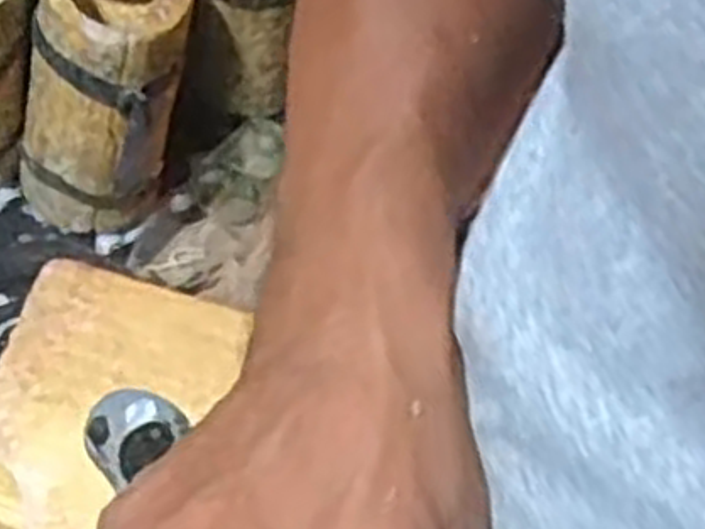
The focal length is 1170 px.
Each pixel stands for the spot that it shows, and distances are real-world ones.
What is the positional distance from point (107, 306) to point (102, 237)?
94mm

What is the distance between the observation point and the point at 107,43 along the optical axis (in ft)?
2.098

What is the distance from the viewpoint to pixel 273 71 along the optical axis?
774 millimetres

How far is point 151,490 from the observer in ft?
1.044

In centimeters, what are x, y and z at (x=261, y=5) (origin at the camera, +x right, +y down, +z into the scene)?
(-5.5, -15.8, 72.0)

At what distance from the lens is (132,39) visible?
2.107 ft

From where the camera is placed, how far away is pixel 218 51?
74.5 cm

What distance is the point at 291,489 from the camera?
296 millimetres

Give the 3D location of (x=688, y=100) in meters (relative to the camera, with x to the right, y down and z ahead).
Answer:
(0.066, -0.035, 0.264)

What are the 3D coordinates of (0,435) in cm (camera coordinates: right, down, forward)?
(-17.8, 8.9, 59.2)

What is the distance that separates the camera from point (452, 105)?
0.395 metres

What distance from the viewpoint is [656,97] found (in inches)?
10.70

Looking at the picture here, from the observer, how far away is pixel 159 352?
64.7 centimetres

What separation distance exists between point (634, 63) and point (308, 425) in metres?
0.115

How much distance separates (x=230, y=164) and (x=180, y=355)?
0.167 metres
